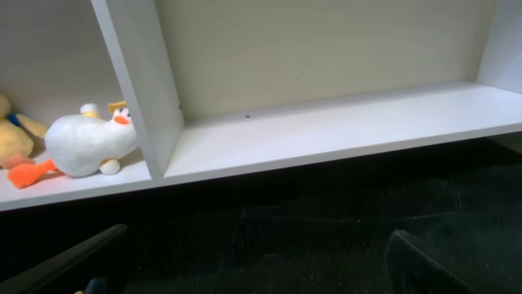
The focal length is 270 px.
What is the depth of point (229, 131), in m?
0.39
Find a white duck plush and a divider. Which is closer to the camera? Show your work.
White duck plush: pixel (90, 141), depth: about 29.8 cm
Divider: pixel (127, 16), depth: about 26.4 cm
Compare the depths: 26.4 < 29.8
Closer to the camera: divider
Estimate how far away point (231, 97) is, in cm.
43.7
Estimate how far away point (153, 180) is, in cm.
30.3
